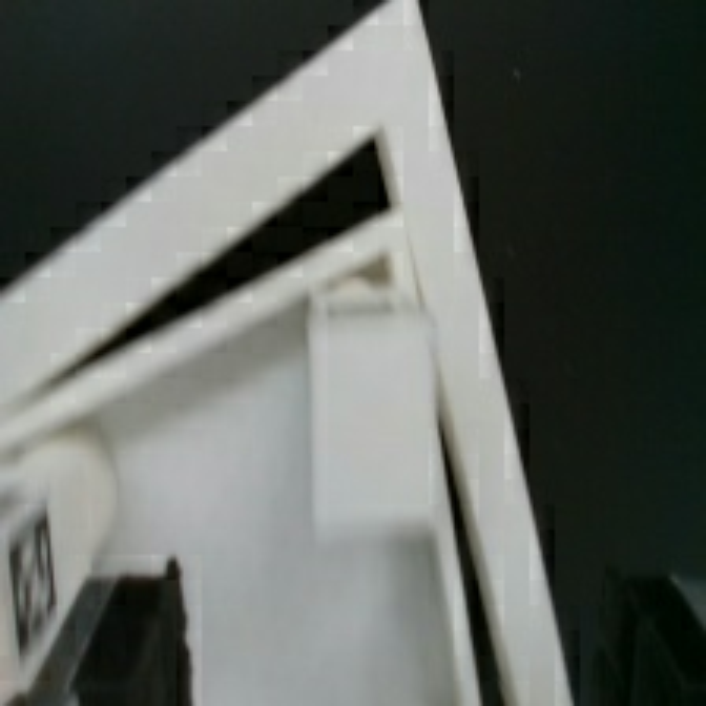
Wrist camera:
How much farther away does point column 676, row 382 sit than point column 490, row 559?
~31 millimeters
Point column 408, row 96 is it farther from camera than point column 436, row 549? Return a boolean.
false
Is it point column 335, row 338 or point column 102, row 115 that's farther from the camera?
point column 102, row 115
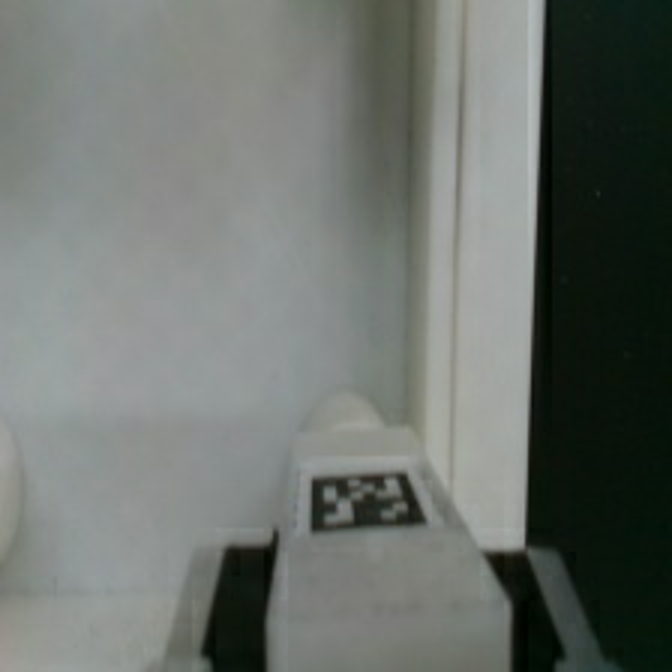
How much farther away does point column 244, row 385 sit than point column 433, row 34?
~25 millimeters
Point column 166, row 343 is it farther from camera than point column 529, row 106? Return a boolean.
true
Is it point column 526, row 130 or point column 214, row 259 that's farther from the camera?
point column 214, row 259
